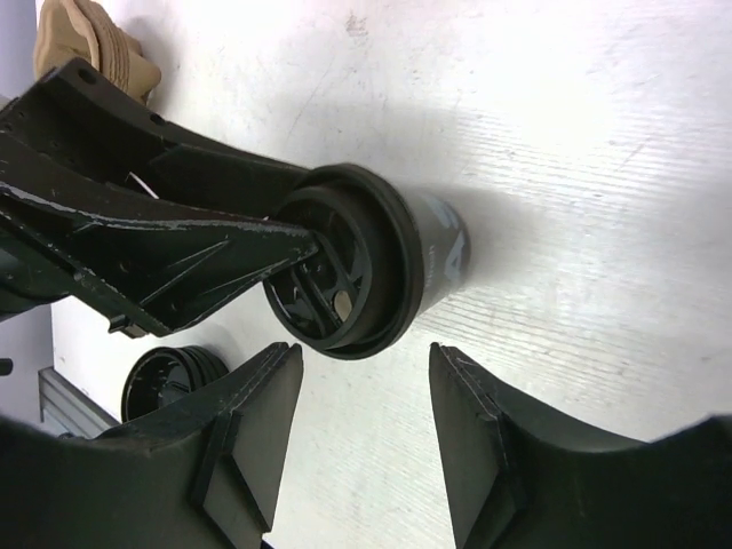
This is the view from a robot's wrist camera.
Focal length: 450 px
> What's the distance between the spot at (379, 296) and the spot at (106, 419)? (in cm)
55.5 cm
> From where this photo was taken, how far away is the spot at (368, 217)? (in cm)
18.2 cm
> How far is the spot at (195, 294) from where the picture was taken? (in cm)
20.1 cm
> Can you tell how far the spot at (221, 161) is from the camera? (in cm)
20.8 cm
